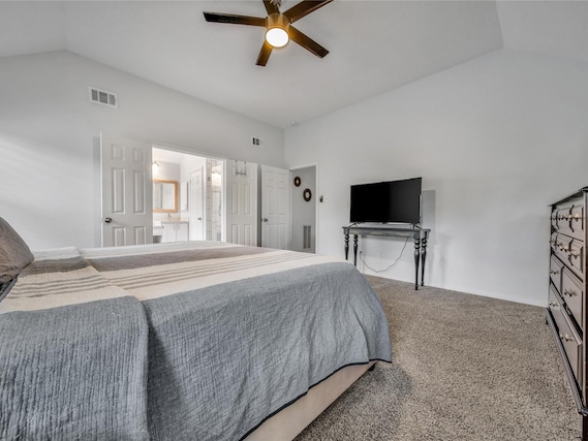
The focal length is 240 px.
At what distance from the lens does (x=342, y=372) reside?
4.16 feet

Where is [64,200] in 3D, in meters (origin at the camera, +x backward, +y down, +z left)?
(-2.90, -0.23, 2.72)

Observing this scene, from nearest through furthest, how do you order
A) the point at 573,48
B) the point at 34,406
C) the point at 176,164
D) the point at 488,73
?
the point at 34,406
the point at 573,48
the point at 488,73
the point at 176,164

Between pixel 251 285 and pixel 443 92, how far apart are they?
12.3 ft

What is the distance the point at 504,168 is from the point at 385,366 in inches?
106

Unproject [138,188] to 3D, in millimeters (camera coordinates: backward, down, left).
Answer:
(-3382, -442, 2139)

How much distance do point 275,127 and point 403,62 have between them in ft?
9.40

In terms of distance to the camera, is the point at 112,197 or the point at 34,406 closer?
the point at 34,406

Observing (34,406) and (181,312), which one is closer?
(34,406)

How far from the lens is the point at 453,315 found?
2389 mm

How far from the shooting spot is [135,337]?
58 centimetres

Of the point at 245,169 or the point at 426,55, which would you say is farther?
the point at 245,169

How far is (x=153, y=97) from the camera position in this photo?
3601 millimetres

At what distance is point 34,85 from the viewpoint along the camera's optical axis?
2.74 metres

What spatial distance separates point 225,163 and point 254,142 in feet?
2.97

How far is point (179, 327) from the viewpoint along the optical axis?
27.2 inches

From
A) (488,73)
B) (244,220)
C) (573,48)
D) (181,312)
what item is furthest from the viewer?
(244,220)

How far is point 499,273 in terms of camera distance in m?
2.87

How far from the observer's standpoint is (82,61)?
119 inches

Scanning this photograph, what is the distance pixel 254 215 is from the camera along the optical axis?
4.84 m

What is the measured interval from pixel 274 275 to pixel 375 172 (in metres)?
3.35

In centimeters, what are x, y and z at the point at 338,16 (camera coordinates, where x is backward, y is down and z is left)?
(-237, -199, -43)

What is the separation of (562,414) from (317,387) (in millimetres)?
1251
